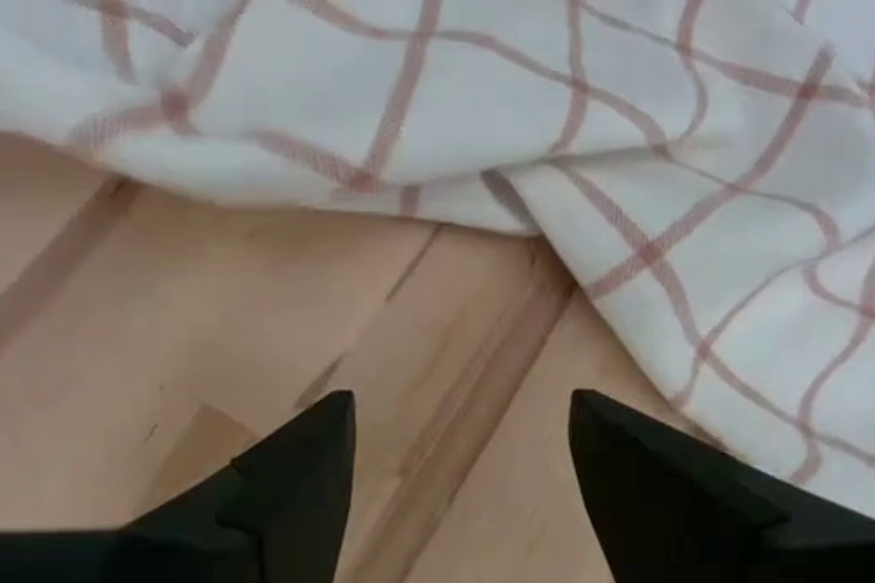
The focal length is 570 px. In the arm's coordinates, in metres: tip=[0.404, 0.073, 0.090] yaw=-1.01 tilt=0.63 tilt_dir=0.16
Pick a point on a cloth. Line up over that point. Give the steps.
Cloth: pixel (712, 240)
Going straight down, the gripper lands at: (377, 434)
Offset right in the image ≈ 0.137 m
Offset up in the image ≈ 0.079 m
Image right, in the arm's axes = (cos(yaw), sin(yaw)) = (cos(-1.01), sin(-1.01)) = (0.532, -0.847)
Image up, in the arm's axes = (-sin(yaw), cos(yaw)) = (0.847, 0.532)
Move = offset right × image right + offset up × image up = 0.137 × (0.532, -0.847) + 0.079 × (0.847, 0.532) = (0.140, -0.074) m
Target = tip + move = (0.404, 0.073) + (0.140, -0.074) = (0.544, -0.001) m
Distance to move = √(0.140² + (-0.074)²) = 0.158 m
Lined up to begin with (within 0.02 m)? 0.158 ≥ 0.02, so no
